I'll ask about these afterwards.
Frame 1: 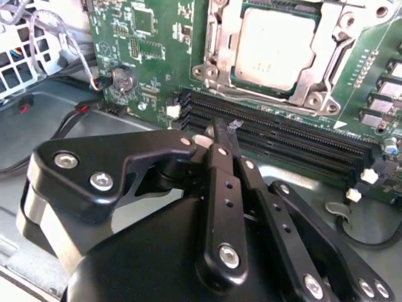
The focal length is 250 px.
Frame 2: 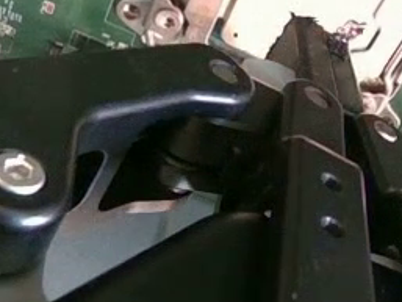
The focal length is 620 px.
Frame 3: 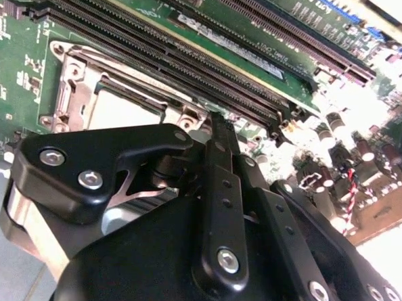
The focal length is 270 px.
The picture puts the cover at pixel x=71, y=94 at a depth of 15 centimetres.
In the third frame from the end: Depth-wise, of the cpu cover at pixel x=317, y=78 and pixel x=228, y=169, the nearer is pixel x=228, y=169.
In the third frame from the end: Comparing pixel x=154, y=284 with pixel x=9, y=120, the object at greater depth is pixel x=9, y=120.
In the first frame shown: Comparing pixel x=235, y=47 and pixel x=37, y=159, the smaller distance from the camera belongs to pixel x=37, y=159.
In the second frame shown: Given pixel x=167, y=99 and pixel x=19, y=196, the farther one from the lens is pixel x=167, y=99.
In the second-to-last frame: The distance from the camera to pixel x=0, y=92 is 8 centimetres.
